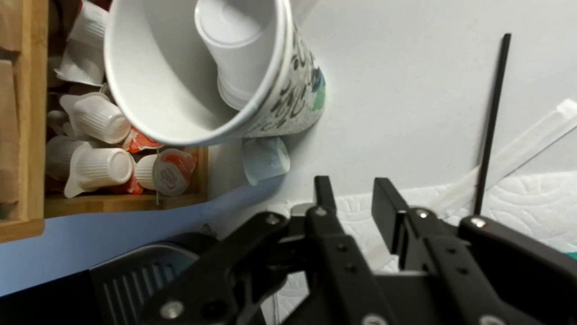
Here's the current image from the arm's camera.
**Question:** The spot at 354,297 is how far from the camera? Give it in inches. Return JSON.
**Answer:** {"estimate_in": 3.0}

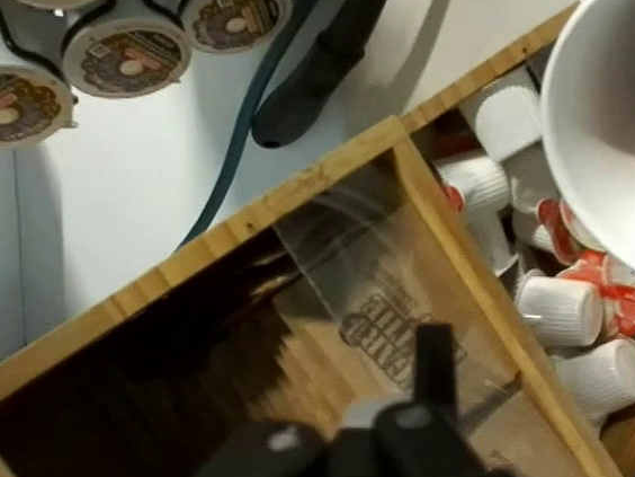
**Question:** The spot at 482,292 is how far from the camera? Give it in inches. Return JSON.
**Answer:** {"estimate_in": 9.5}

